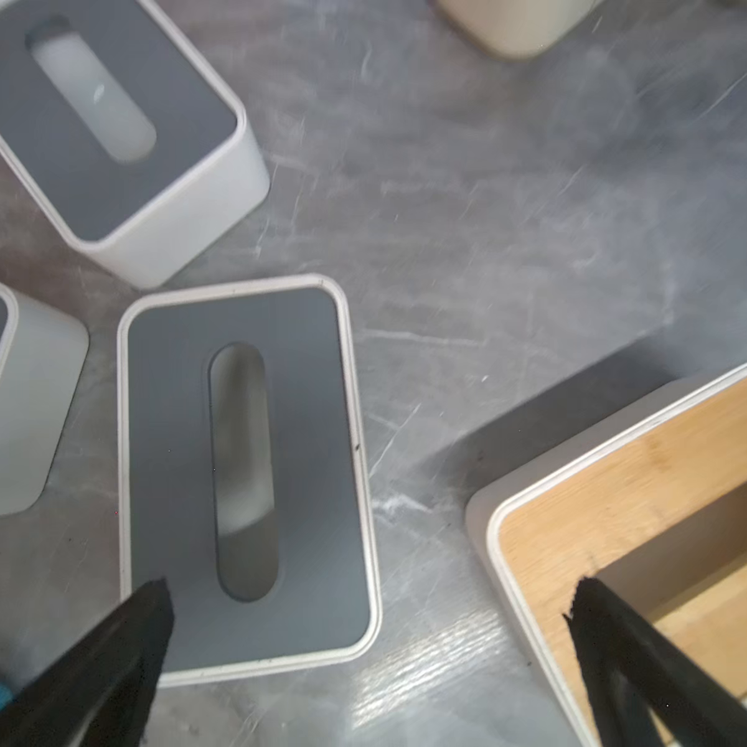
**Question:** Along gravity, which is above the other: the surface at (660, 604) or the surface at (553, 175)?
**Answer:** It's the surface at (660, 604).

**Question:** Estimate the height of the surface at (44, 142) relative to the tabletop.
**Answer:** It's 60 mm up.

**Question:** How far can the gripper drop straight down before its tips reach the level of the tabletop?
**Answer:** I'd estimate 169 mm.

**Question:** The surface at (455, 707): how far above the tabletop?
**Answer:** It's 0 mm up.

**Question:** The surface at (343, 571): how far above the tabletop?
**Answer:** It's 58 mm up.

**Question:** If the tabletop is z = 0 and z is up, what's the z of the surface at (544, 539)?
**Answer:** It's 57 mm up.

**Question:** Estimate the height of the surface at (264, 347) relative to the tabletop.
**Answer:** Its height is 59 mm.

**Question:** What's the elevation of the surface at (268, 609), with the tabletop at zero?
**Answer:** Its height is 59 mm.

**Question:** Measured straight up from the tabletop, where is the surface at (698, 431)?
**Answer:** It's 59 mm up.

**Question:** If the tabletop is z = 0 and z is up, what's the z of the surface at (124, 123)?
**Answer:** Its height is 56 mm.

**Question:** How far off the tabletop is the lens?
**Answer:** The camera is at 272 mm.

